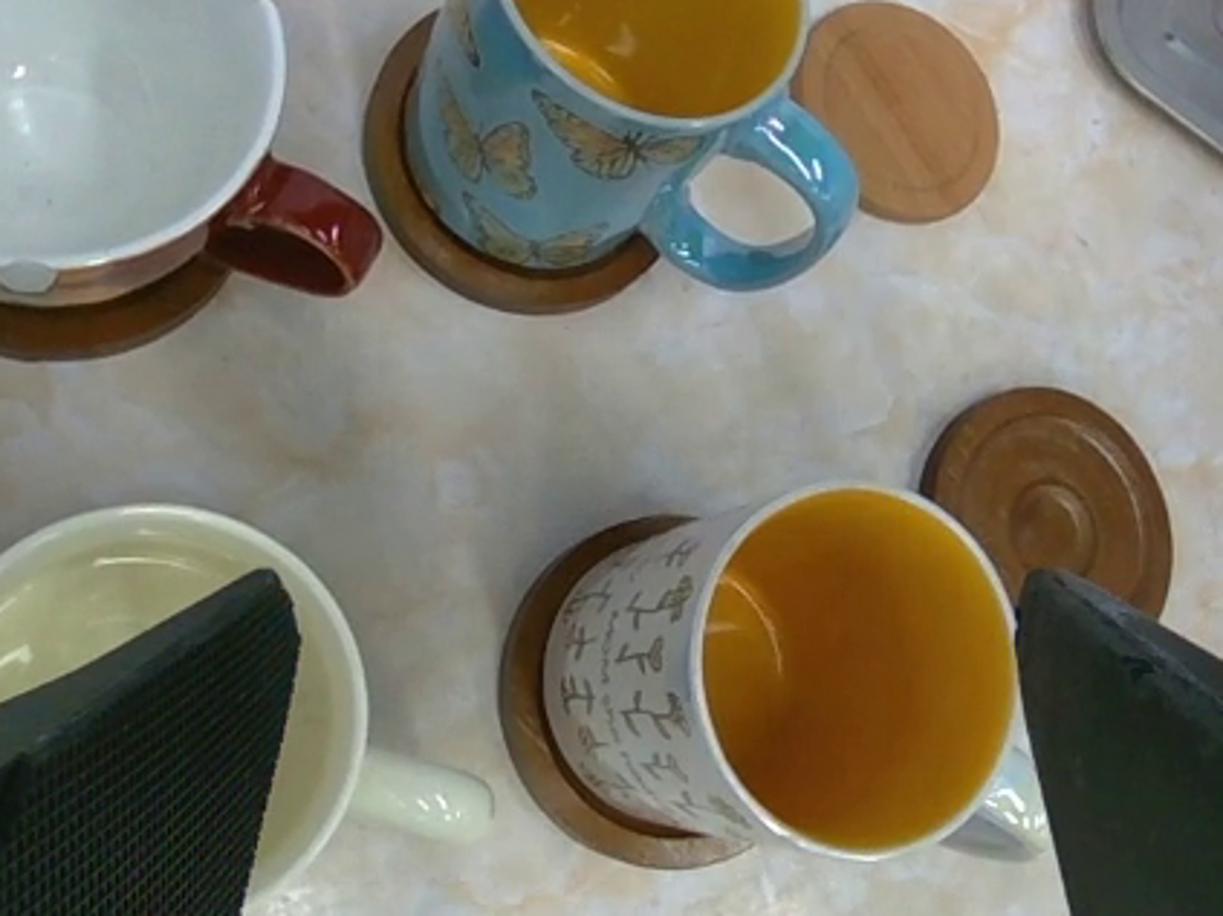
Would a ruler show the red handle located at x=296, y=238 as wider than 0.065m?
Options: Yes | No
No
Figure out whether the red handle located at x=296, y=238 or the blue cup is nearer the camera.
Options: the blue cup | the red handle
the red handle
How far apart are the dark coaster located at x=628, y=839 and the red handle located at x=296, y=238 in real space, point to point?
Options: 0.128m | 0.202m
0.202m
